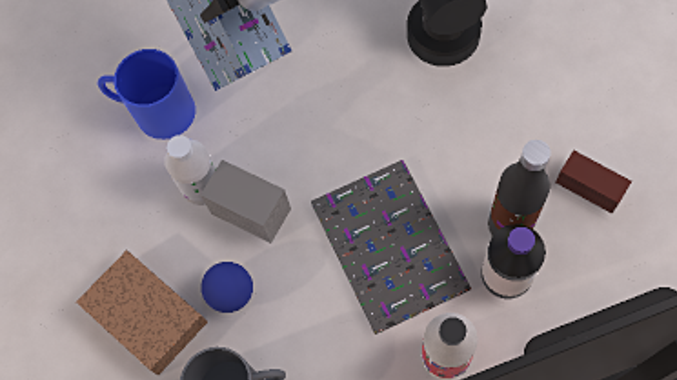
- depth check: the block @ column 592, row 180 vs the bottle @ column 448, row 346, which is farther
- The block
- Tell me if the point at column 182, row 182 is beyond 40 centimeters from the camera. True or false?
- True
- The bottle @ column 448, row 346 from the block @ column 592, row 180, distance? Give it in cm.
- 32.2 centimeters
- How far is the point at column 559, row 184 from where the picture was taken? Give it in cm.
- 115.2 centimeters
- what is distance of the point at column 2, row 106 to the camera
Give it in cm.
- 125.8 centimeters
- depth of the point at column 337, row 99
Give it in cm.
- 122.5 centimeters
